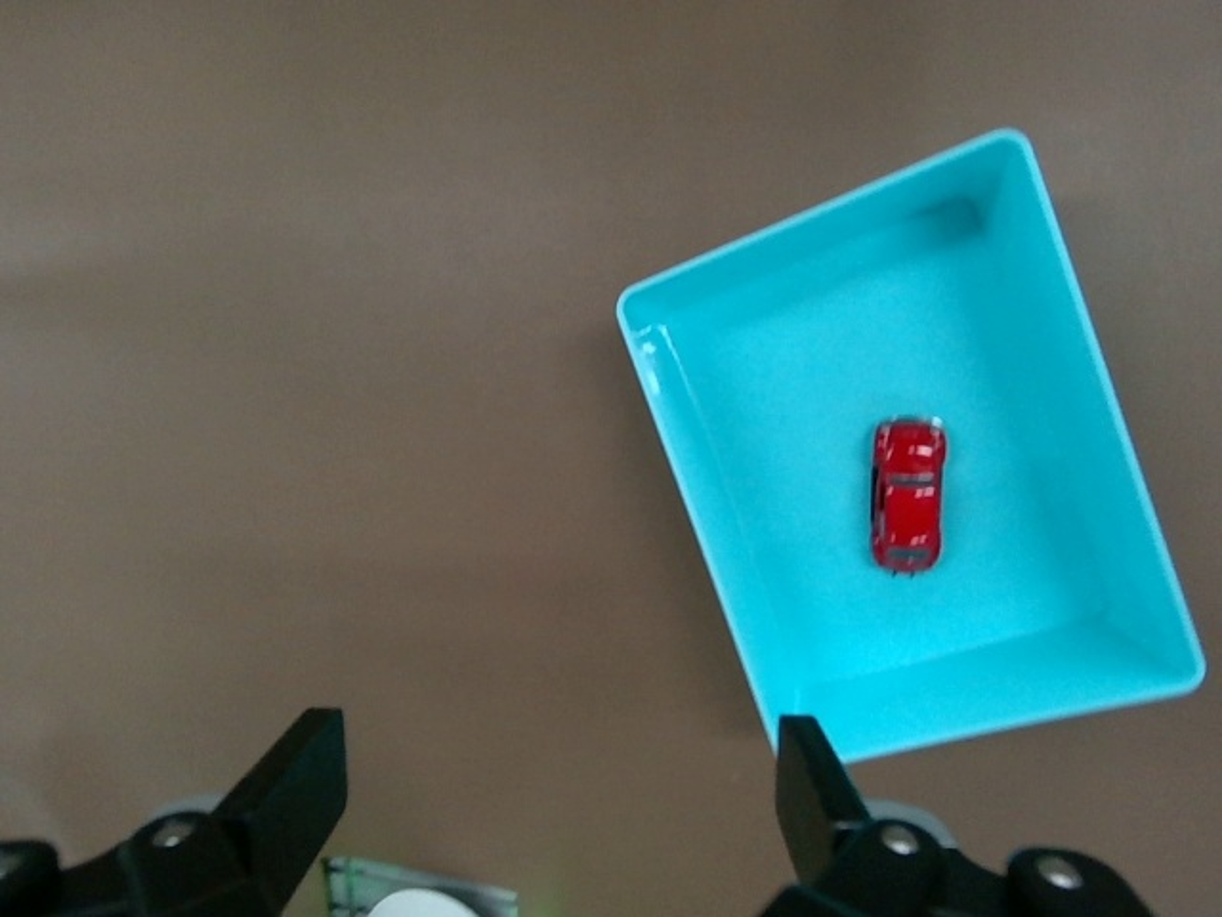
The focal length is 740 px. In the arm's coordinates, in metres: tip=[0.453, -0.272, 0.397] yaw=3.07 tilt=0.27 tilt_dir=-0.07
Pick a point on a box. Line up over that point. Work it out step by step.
Box: pixel (688, 440)
Where the gripper would land: (740, 480)
Error right in the picture ≈ -0.031 m
Error up in the picture ≈ 0.033 m
Picture right, in the arm's axes = (cos(yaw), sin(yaw)) = (cos(3.07), sin(3.07)) = (-0.997, 0.072)
Picture up, in the arm's axes = (-sin(yaw), cos(yaw)) = (-0.072, -0.997)
Move = error right · picture right + error up · picture up = -0.031 · (-0.997, 0.072) + 0.033 · (-0.072, -0.997) = (0.029, -0.035) m
Target = tip + move = (0.453, -0.272) + (0.029, -0.035) = (0.482, -0.307) m
Distance to move = √(0.029² + (-0.035)²) = 0.045 m
Lined up already (within 0.02 m)? 0.045 ≥ 0.02, so no
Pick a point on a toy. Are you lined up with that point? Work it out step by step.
Toy: pixel (909, 493)
Where the gripper would land: (740, 480)
Error right in the picture ≈ 0.114 m
Error up in the picture ≈ -0.001 m
Picture right, in the arm's axes = (cos(yaw), sin(yaw)) = (cos(3.07), sin(3.07)) = (-0.997, 0.072)
Picture up, in the arm's axes = (-sin(yaw), cos(yaw)) = (-0.072, -0.997)
Move = error right · picture right + error up · picture up = 0.114 · (-0.997, 0.072) + (-0.001) · (-0.072, -0.997) = (-0.114, 0.009) m
Target = tip + move = (0.453, -0.272) + (-0.114, 0.009) = (0.339, -0.263) m
Distance to move = √((-0.114)² + 0.009²) = 0.114 m
Lined up (within 0.02 m)? 0.114 ≥ 0.02, so no
